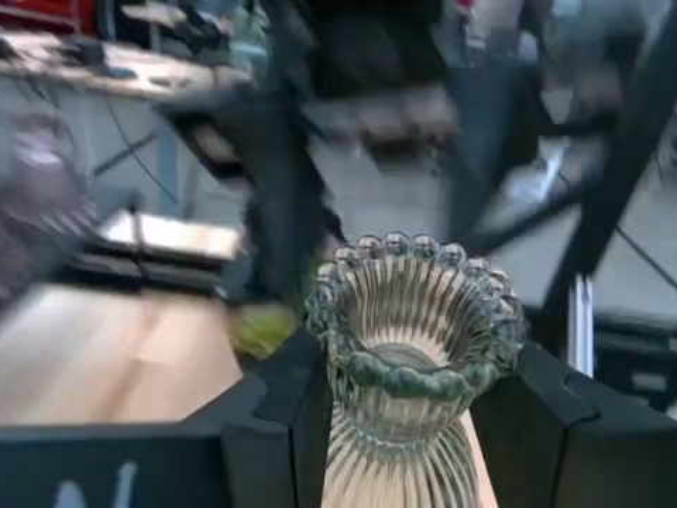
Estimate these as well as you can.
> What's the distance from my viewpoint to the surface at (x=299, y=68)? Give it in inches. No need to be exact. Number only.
7
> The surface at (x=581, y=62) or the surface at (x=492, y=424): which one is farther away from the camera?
surface at (x=581, y=62)
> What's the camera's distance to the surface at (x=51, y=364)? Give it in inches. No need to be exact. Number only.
18
